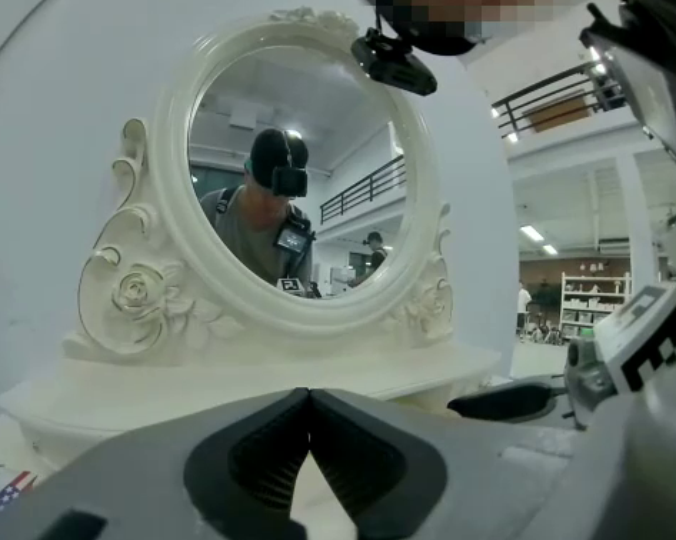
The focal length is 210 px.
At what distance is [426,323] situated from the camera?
43.4 centimetres

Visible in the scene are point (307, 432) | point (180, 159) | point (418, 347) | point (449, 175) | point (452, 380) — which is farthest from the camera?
point (449, 175)

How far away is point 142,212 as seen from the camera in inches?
7.55

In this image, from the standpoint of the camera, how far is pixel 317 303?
309 mm

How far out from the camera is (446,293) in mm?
469

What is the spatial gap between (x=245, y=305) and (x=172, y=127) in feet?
0.85

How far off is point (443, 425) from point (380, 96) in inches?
25.01

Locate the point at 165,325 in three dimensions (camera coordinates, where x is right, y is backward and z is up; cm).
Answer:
(-20.9, -20.7, -6.5)

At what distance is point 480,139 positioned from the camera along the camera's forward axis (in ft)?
2.38

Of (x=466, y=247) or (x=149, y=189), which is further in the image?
(x=466, y=247)

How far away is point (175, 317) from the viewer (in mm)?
216

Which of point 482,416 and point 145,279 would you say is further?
point 145,279

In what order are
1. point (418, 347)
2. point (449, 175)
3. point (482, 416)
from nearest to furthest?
point (482, 416), point (418, 347), point (449, 175)

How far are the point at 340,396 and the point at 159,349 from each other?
25.0cm

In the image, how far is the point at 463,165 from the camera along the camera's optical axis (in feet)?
1.93

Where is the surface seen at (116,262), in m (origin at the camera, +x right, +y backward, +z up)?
(-0.257, -0.176, 0.014)

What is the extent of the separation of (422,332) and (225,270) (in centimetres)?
38.9

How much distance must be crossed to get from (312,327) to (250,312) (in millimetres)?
90

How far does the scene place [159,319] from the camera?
0.20 m

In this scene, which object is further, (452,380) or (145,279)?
(452,380)

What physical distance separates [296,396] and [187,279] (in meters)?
0.22

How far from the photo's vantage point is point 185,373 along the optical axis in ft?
0.69

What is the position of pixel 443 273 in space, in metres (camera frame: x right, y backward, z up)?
(0.237, -0.468, -0.006)
